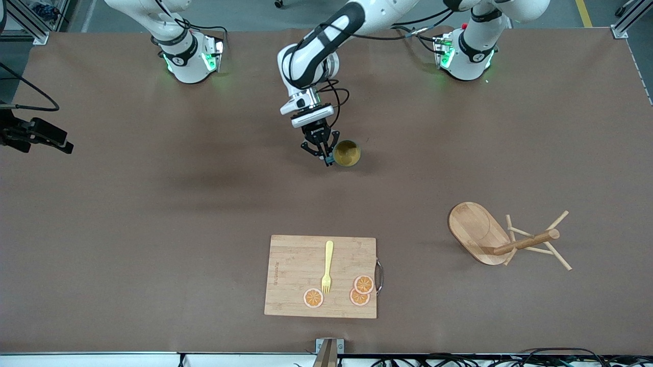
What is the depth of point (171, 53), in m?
1.16
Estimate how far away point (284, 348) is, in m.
0.96
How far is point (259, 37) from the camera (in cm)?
136.6
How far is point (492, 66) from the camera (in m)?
1.28
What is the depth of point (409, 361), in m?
0.96
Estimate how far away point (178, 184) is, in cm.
115.0
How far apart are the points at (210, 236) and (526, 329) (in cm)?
98.6
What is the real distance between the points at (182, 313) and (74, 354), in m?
0.31
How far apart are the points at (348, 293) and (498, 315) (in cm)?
44.4
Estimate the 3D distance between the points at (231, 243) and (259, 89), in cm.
59.2
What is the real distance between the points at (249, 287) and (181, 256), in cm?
24.3
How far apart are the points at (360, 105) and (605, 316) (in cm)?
99.3
